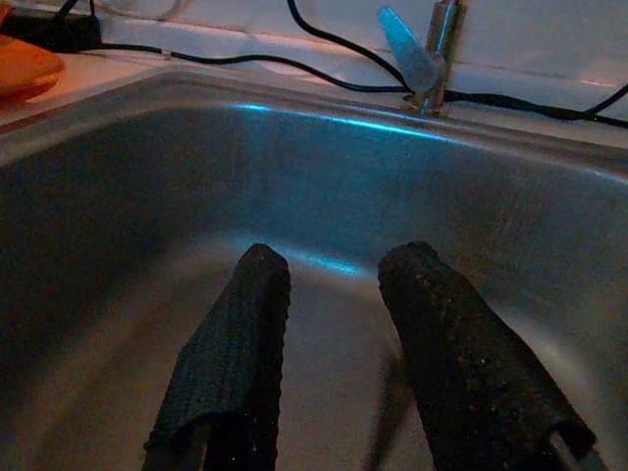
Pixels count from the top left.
Operator: Does the spot at pixel [185, 230] or the spot at pixel [101, 381] sit farther from the camera?
Robot: The spot at pixel [185, 230]
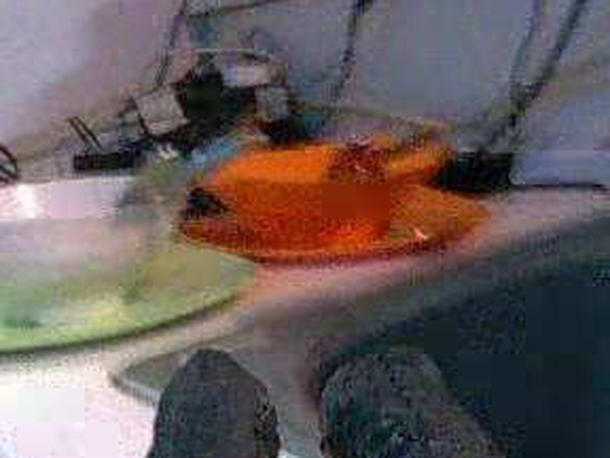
Operator: Does the spot at pixel [534, 155] or the spot at pixel [356, 266] sit farther from the camera?
Robot: The spot at pixel [534, 155]
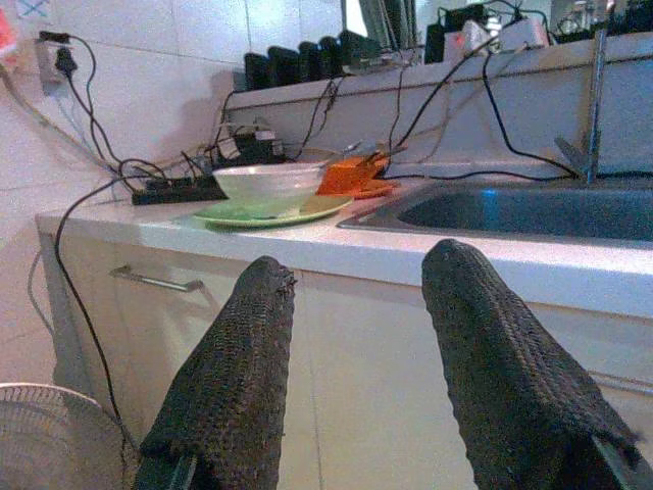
Operator: Does the spot at pixel [480, 47] or the spot at pixel [587, 54] sit farther from the camera?
Robot: The spot at pixel [480, 47]
